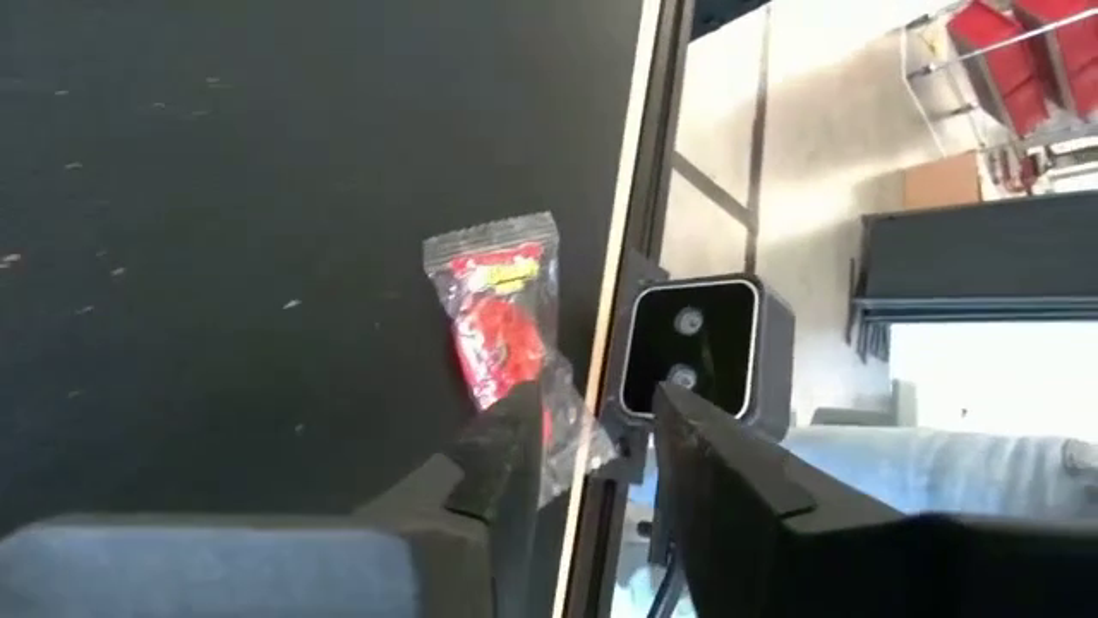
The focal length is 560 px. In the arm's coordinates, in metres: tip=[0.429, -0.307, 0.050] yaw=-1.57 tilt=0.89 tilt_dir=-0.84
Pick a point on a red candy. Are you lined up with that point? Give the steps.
Red candy: at (498, 318)
Where the gripper would land if it went straight down: (456, 413)
Error right in the image ≈ 0.006 m
Error up in the image ≈ 0.025 m
Image right, in the arm's axes = (cos(yaw), sin(yaw)) = (cos(-1.57), sin(-1.57)) = (0.001, -1.000)
Image up, in the arm's axes = (-sin(yaw), cos(yaw)) = (1.000, 0.001)
Move = error right × image right + error up × image up = 0.006 × (0.001, -1.000) + 0.025 × (1.000, 0.001) = (0.025, -0.006) m
Target = tip + move = (0.429, -0.307) + (0.025, -0.006) = (0.454, -0.313) m
Distance to move = √(0.025² + (-0.006)²) = 0.026 m
Lined up (within 0.02 m)? 0.026 ≥ 0.02, so no
